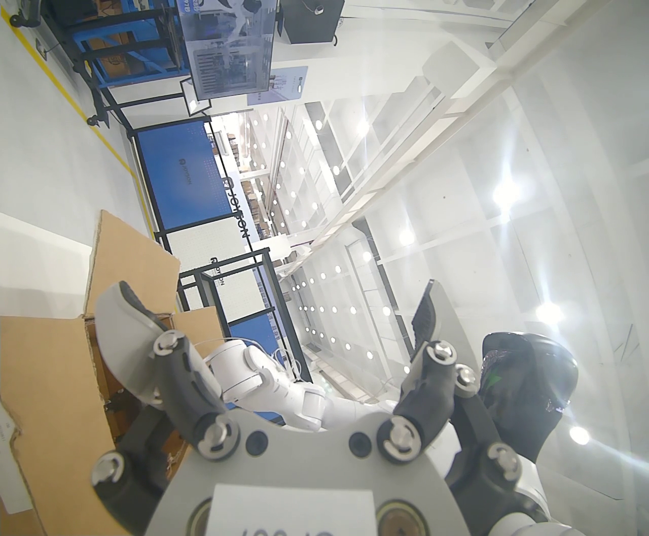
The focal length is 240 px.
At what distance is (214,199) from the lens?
10.910 ft

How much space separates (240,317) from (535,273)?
4.812m

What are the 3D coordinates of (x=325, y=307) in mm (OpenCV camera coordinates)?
(452, 1047, 7352)

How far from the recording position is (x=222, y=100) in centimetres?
317.2

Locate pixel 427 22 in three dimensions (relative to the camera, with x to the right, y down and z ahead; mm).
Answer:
(1770, -3771, 3355)

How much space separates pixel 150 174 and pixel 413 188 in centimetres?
498.3

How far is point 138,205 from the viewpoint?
2.740 m

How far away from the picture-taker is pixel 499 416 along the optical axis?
490mm

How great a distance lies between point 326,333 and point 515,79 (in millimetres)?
7045

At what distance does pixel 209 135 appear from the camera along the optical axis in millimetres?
3522

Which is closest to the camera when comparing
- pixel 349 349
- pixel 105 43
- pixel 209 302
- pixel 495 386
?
pixel 495 386

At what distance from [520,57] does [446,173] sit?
220.2cm

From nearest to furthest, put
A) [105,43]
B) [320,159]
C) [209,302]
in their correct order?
[209,302] → [105,43] → [320,159]

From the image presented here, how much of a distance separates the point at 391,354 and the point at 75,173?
641.5cm

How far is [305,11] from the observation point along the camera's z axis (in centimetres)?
264.3

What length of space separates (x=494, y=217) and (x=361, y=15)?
12.505ft

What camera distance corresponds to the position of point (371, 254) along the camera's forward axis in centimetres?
626.0

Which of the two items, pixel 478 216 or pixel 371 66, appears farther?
pixel 478 216

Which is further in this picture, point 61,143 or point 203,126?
point 203,126

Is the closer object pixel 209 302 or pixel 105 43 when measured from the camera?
pixel 209 302

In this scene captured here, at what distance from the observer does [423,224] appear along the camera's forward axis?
17.046 feet

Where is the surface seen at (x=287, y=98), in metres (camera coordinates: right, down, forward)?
(-0.351, -2.653, 3.626)

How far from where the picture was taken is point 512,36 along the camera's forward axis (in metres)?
3.472
